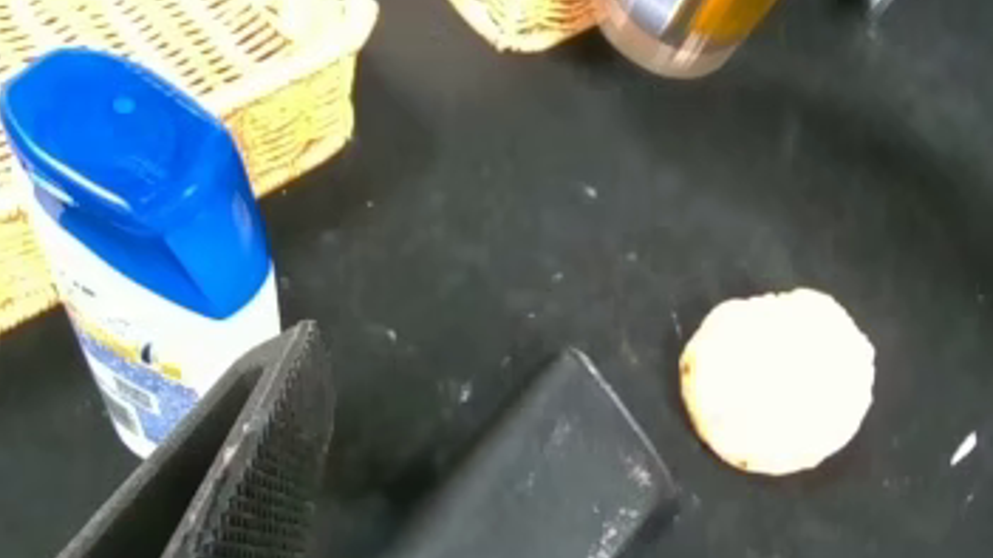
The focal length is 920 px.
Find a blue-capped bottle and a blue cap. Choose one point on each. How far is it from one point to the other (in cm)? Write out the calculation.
Blue-capped bottle: pixel (142, 213), depth: about 17.5 cm
Blue cap: pixel (131, 157), depth: about 17.6 cm
Offset across the image: about 1.1 cm
Depth offset = 17.6 - 17.5 = 0.1 cm
Straight-line distance = sqrt(offset across the image^2 + depth offset^2) = sqrt(1.1^2 + 0.1^2) = 1.1 cm
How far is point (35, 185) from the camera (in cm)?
18.0
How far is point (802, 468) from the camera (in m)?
0.368
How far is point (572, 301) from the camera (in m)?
0.387
